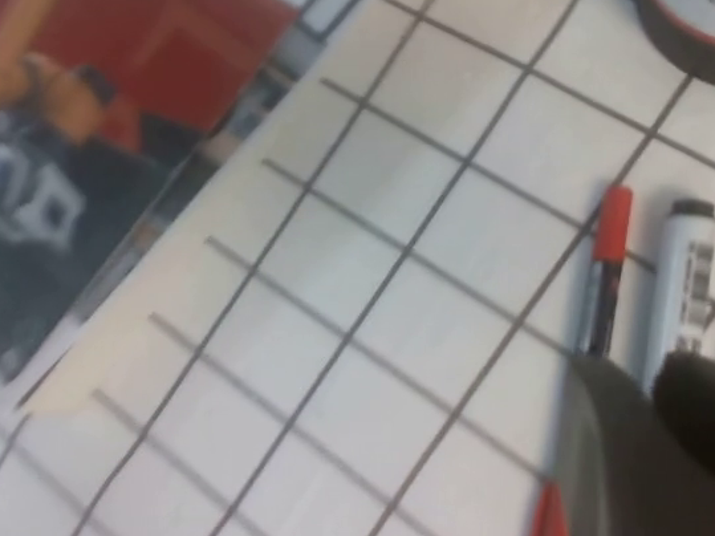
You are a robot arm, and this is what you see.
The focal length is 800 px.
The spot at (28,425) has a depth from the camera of 34.5 centimetres.
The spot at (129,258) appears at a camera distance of 29.8 centimetres.
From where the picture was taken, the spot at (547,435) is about 27.8 centimetres away.
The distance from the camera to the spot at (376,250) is 31.0 centimetres.
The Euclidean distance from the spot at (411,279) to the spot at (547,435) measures 7.4 centimetres.
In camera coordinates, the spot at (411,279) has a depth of 30.4 centimetres.
